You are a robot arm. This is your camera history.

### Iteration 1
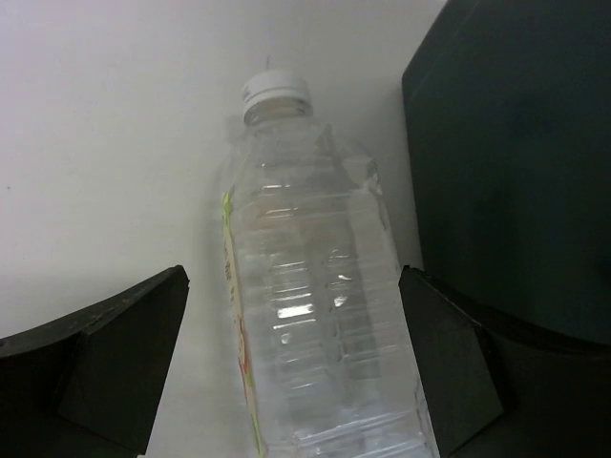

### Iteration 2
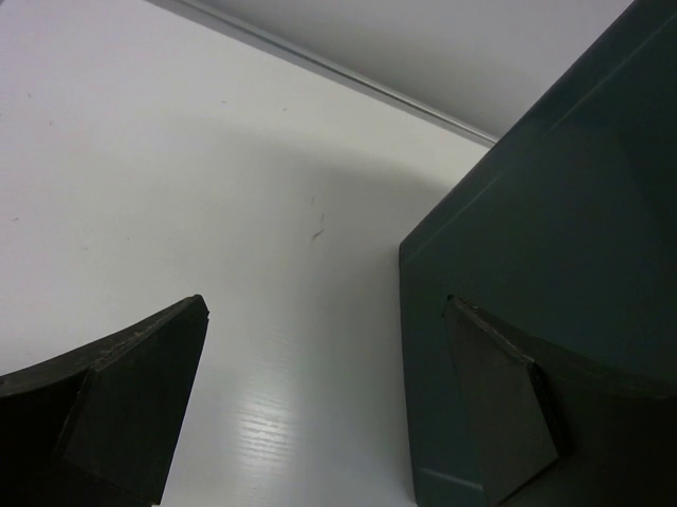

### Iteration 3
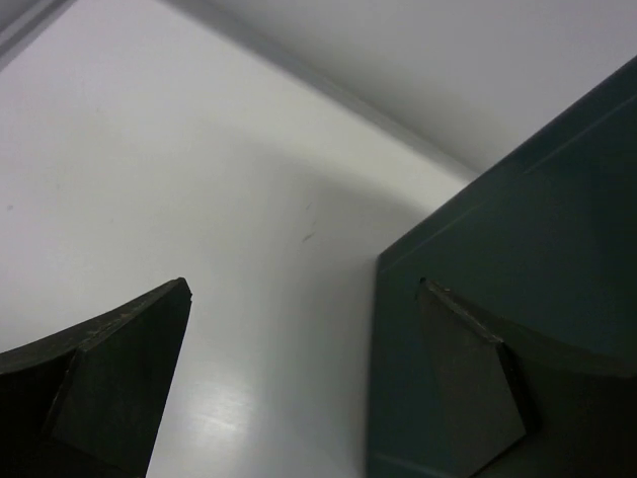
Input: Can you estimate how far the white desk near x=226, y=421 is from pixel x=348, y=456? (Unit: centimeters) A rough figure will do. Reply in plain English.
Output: Taking depth into account, pixel x=348, y=456 and the white desk near x=226, y=421 are 13 cm apart.
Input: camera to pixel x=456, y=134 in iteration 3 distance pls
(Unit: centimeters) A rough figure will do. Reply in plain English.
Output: The camera sees pixel x=456, y=134 in iteration 3 at a depth of 62 cm.
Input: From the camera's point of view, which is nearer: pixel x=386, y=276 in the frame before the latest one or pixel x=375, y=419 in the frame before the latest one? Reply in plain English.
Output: Out of pixel x=386, y=276 in the frame before the latest one and pixel x=375, y=419 in the frame before the latest one, closest to the camera is pixel x=375, y=419 in the frame before the latest one.
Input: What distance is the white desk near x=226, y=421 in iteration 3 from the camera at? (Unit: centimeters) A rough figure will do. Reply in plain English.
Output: The camera is separated from the white desk near x=226, y=421 in iteration 3 by 35 cm.
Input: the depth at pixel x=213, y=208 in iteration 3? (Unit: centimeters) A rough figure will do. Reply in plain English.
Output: The camera sees pixel x=213, y=208 in iteration 3 at a depth of 42 cm.
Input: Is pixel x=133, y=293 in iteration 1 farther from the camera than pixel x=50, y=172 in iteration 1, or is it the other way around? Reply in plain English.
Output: Out of pixel x=133, y=293 in iteration 1 and pixel x=50, y=172 in iteration 1, the one further from the camera is pixel x=50, y=172 in iteration 1.
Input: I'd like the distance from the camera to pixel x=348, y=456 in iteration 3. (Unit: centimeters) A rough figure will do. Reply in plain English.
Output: Looking through the camera, pixel x=348, y=456 in iteration 3 is about 39 cm away.
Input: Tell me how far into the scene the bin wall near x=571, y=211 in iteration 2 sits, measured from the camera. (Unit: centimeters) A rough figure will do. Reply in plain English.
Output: Along the camera's viewing axis, the bin wall near x=571, y=211 in iteration 2 is 22 cm out.
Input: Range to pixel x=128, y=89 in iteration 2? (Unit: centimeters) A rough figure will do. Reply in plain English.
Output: The distance between the lens and pixel x=128, y=89 in iteration 2 is 40 cm.
